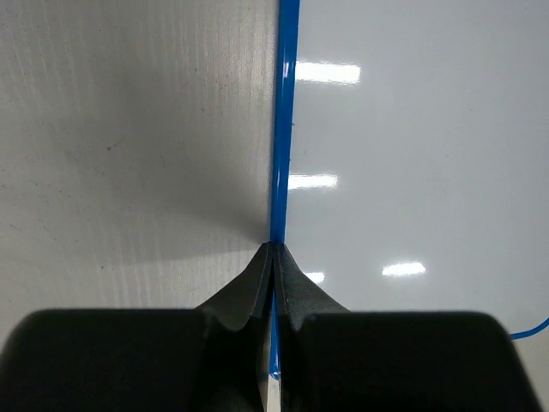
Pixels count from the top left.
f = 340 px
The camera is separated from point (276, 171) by 13.7 cm.
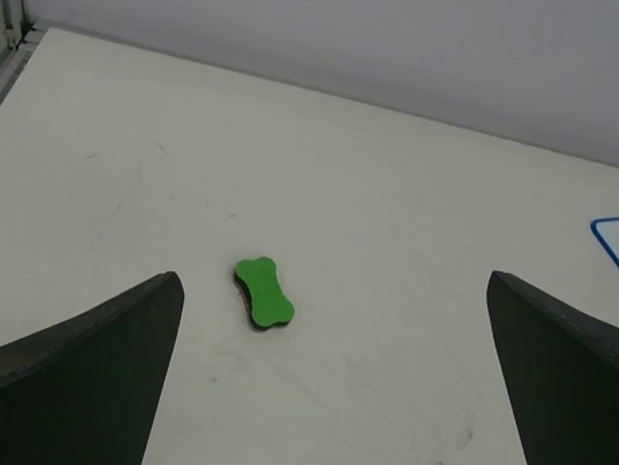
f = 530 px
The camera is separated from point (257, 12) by 69.2 cm.
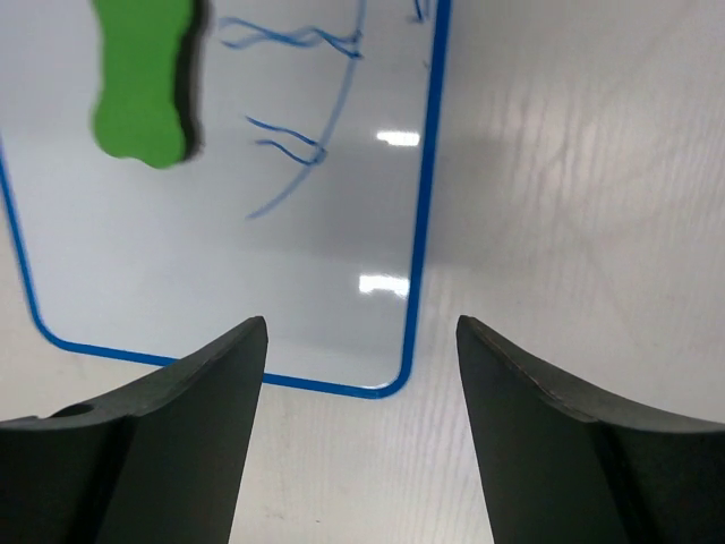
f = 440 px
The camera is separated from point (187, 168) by 19.8 cm.
